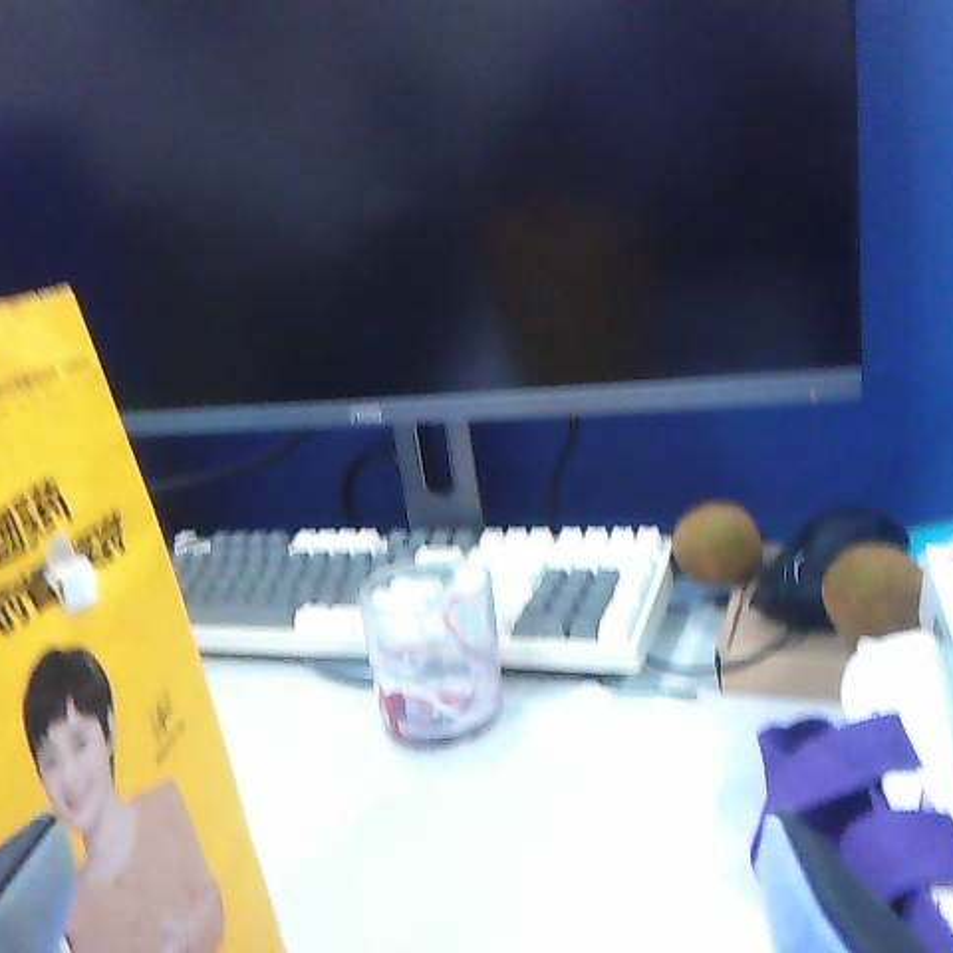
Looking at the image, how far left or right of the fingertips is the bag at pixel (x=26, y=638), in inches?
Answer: To line the gripper up with the bag at pixel (x=26, y=638), it needs to move 4.3 inches to the left.
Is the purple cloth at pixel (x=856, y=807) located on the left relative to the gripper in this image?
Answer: no
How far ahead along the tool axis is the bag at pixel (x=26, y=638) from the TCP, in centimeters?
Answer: The bag at pixel (x=26, y=638) lies ahead of the gripper tips, along the gripper axis, by 10.4 centimeters.
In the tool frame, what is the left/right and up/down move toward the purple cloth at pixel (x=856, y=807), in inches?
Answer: Aligning the claw with the purple cloth at pixel (x=856, y=807) in the gripper frame takes 5.7 inches to the right and 8.6 inches down.
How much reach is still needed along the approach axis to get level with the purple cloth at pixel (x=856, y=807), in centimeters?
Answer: The forward distance from the fingertips along the approach axis to the purple cloth at pixel (x=856, y=807) is 17.9 centimeters.
